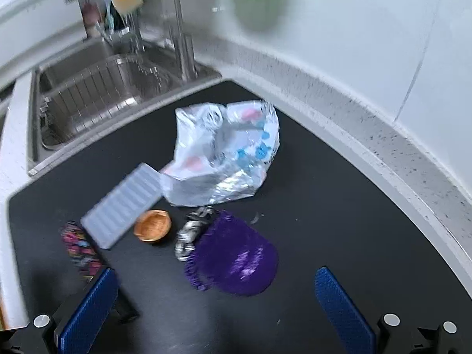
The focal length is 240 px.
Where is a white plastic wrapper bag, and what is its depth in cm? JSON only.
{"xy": [226, 148], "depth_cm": 25.1}
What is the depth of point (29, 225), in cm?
25.7
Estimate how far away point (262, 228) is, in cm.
24.4
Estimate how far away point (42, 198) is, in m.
0.28
